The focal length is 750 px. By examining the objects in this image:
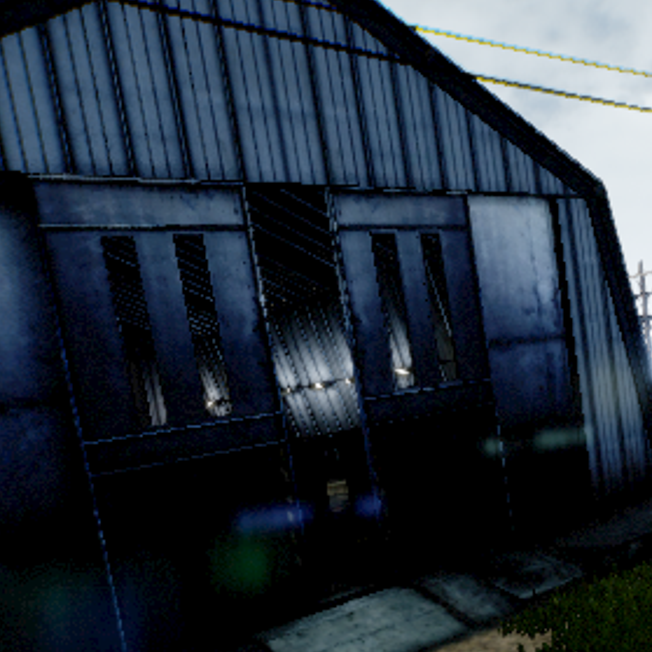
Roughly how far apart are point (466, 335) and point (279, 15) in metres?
9.31

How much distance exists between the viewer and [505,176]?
23697mm

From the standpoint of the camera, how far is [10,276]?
17.1 m

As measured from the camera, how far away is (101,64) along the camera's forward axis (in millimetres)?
18253

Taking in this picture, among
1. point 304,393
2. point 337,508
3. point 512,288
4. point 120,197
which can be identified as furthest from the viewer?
point 304,393

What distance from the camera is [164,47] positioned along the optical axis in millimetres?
19003

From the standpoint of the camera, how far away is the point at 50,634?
52.5 feet

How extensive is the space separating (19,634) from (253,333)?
27.2 feet

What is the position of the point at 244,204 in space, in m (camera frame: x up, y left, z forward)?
(2.69, 1.77, 19.11)

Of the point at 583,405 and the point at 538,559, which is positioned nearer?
the point at 538,559

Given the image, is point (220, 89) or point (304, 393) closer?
point (220, 89)

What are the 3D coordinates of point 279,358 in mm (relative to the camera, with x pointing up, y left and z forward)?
(-2375, 2698, 49105)

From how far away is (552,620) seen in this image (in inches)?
605

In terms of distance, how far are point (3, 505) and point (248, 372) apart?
592 cm

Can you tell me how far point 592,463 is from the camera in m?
23.9

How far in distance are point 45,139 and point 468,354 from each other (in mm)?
11598

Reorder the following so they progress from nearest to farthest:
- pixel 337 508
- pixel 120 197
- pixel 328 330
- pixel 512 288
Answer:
pixel 120 197 → pixel 512 288 → pixel 337 508 → pixel 328 330

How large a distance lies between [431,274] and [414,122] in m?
12.5

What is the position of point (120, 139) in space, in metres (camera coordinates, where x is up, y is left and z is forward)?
(3.80, 4.24, 18.14)

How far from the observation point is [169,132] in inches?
736

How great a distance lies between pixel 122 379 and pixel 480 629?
32.3 ft

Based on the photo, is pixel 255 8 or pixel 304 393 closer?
pixel 255 8

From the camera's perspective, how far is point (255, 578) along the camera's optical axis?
17.7 m
